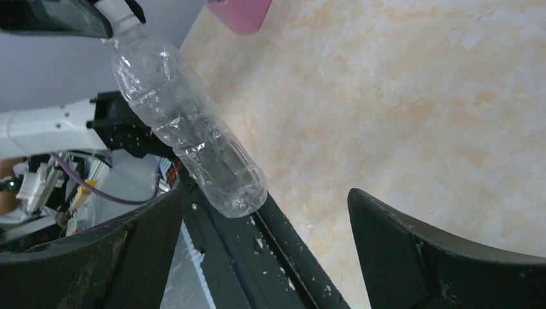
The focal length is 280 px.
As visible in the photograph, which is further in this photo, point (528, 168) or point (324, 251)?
point (324, 251)

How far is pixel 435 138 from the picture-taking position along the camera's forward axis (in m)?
0.24

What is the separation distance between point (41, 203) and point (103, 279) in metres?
1.44

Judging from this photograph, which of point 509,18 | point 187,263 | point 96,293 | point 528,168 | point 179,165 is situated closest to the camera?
point 96,293

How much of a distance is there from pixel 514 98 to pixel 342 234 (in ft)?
0.59

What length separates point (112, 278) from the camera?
8.1 cm

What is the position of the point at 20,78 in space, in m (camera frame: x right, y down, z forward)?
(-0.532, -0.165, 0.579)

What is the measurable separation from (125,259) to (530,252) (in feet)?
0.79

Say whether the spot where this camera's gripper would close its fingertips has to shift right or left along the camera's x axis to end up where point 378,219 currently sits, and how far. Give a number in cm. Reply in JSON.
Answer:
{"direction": "right", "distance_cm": 4.5}

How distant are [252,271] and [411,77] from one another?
27.5 cm

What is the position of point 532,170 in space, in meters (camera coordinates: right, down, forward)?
(0.181, 0.010, 0.192)

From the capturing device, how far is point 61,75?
0.61 metres

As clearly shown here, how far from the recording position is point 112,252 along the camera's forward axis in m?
0.08

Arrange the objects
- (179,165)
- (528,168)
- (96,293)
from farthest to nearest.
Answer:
(179,165), (528,168), (96,293)

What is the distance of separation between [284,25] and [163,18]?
38.3 cm

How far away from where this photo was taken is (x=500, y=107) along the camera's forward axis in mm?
212

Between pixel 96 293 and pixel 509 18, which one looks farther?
pixel 509 18

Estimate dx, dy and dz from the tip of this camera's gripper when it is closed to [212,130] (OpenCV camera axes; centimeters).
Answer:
(-4.3, -4.1, 6.9)

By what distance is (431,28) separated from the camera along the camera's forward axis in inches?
10.35

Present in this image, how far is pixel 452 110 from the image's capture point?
234 millimetres

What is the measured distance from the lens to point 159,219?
116 millimetres

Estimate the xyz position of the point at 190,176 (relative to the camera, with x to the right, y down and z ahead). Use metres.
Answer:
(-0.138, 0.033, 0.464)

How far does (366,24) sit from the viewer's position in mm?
315

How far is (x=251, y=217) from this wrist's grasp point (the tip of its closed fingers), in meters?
0.22

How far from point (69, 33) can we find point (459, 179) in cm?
31.3

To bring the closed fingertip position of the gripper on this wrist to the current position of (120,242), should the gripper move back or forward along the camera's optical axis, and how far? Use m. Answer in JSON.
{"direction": "back", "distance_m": 0.063}

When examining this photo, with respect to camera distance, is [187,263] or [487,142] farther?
[187,263]
